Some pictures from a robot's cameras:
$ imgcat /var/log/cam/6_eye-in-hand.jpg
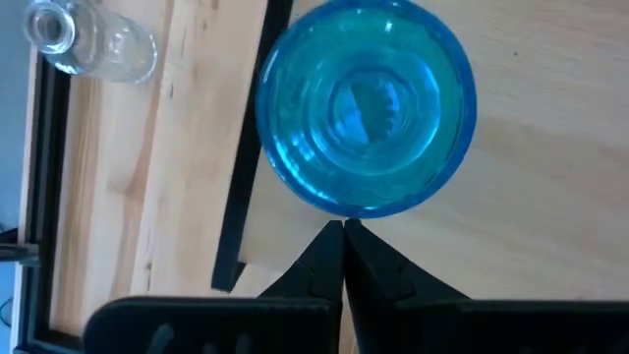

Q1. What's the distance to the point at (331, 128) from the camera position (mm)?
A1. 121

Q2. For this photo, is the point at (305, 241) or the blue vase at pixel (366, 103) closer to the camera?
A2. blue vase at pixel (366, 103)

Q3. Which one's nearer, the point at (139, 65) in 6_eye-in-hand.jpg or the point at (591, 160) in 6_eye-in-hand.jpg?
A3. point at (591, 160) in 6_eye-in-hand.jpg

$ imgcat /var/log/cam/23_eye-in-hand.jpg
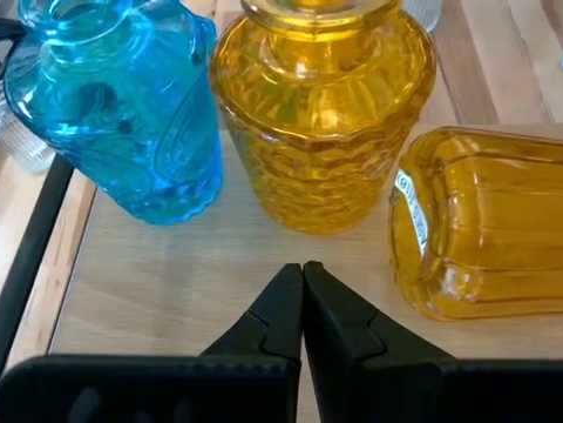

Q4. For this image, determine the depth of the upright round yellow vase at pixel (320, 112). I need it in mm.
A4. 114

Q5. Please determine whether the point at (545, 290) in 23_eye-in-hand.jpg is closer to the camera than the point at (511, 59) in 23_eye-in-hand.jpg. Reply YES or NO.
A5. YES

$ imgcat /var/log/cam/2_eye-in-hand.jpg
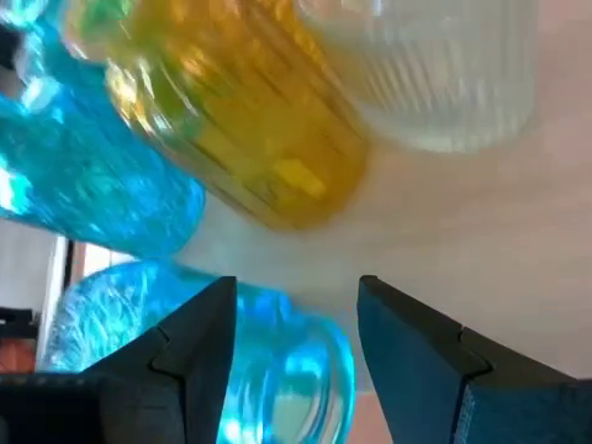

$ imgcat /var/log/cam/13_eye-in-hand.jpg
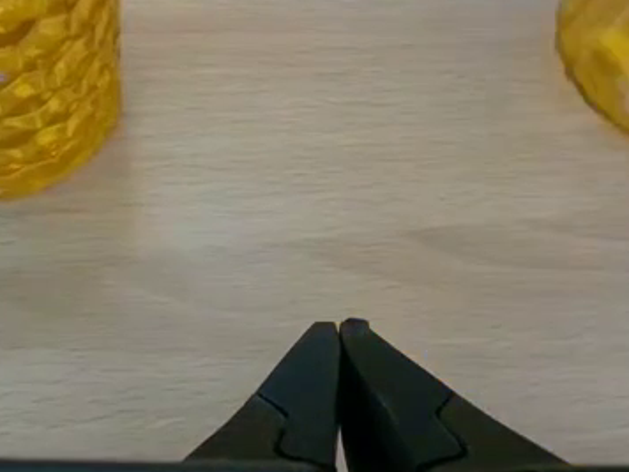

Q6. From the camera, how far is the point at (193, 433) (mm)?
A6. 115

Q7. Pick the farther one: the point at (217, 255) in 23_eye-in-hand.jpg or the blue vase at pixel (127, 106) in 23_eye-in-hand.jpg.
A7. point at (217, 255) in 23_eye-in-hand.jpg

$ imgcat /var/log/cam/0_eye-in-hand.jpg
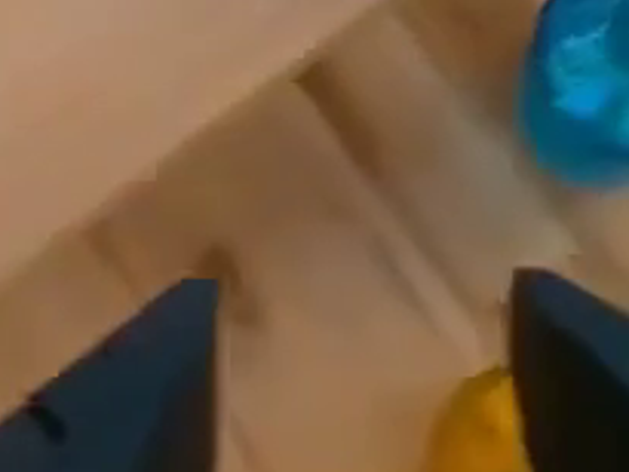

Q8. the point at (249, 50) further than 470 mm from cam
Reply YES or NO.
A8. NO

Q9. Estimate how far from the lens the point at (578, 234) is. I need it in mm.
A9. 353

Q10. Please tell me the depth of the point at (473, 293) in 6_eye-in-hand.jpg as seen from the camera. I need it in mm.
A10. 191

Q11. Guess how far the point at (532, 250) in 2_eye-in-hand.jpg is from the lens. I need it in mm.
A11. 132

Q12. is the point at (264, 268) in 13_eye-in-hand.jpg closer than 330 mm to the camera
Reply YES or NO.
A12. YES

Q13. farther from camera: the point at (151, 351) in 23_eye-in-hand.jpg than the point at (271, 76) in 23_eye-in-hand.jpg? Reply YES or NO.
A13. YES

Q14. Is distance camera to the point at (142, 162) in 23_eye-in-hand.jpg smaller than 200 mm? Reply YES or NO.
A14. YES

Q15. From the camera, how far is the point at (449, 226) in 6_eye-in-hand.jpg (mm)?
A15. 185

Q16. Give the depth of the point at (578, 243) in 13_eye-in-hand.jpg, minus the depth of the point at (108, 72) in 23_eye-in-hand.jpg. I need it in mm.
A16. 35

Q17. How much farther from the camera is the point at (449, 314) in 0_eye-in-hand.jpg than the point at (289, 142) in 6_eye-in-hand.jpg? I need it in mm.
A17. 238

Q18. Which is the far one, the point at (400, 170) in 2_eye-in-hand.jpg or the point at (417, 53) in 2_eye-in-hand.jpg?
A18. point at (400, 170) in 2_eye-in-hand.jpg

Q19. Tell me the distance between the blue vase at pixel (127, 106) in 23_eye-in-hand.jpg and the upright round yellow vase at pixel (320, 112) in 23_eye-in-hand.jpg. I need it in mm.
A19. 61

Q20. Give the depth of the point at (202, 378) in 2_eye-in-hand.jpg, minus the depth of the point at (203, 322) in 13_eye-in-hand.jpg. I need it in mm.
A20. -58

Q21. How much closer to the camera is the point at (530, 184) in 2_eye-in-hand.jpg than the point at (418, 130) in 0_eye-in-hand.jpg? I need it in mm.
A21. 224

